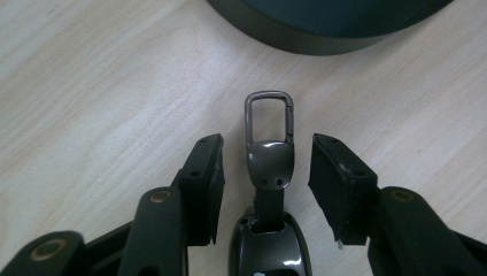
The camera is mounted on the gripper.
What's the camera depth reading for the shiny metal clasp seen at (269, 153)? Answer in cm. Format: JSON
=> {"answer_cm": 9}
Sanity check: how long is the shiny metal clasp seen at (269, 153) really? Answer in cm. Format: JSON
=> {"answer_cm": 4}
